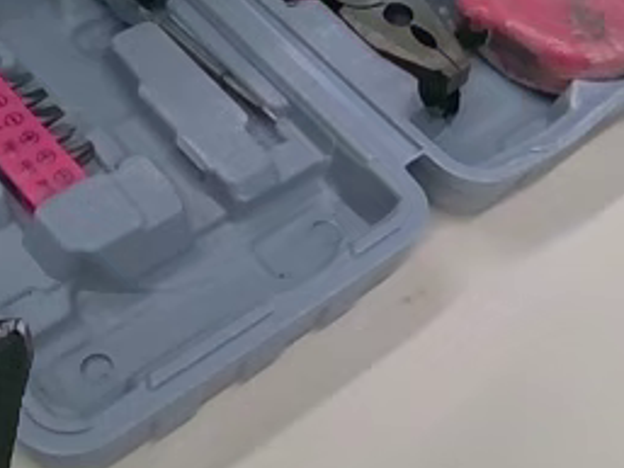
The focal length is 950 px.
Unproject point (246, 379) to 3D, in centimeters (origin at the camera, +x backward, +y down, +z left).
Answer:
(-23.3, 3.6, 1.6)

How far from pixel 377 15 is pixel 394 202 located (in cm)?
7.1

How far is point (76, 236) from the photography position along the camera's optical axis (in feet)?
0.766

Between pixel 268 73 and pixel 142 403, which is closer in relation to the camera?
pixel 142 403

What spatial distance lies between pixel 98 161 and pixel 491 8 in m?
0.129

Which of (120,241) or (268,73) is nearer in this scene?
(120,241)

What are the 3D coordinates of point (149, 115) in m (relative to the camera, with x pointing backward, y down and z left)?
(-0.265, -0.033, 0.045)

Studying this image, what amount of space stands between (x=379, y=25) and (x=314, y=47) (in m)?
0.023

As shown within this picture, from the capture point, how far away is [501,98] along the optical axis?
294 mm

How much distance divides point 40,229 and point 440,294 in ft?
0.346

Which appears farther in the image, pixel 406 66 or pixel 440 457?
pixel 406 66

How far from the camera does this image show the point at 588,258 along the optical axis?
10.64 inches

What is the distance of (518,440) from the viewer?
0.235m

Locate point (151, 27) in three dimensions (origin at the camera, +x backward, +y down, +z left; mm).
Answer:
(-279, -60, 47)

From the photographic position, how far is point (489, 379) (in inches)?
9.57

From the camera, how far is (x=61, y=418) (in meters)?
0.208

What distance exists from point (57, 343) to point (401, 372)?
0.085m

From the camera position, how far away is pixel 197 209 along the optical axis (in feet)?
0.823

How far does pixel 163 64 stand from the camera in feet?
0.892

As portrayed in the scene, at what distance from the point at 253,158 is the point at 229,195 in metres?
0.013

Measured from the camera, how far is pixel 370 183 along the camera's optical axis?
0.256 meters
